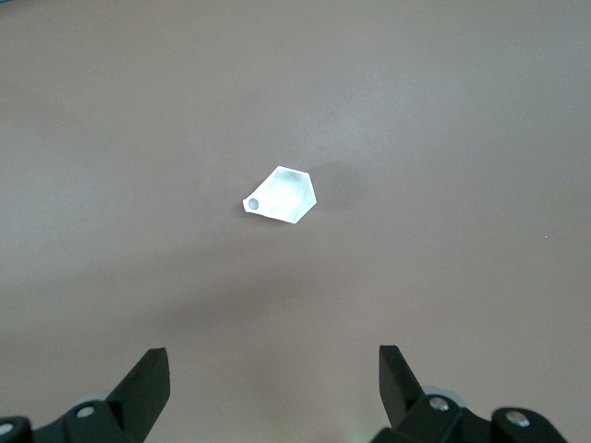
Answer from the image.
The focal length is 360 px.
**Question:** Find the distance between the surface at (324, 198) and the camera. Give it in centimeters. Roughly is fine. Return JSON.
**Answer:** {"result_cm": 63}

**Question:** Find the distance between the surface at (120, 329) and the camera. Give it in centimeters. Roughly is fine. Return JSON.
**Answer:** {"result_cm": 68}

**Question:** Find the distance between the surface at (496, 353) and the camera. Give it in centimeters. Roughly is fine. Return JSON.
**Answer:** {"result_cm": 66}

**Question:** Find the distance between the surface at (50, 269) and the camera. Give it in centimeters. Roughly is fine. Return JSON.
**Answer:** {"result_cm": 66}

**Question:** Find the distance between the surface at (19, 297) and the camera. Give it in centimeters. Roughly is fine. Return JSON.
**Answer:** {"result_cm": 67}

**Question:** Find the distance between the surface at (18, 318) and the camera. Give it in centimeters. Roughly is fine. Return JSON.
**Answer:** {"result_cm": 68}

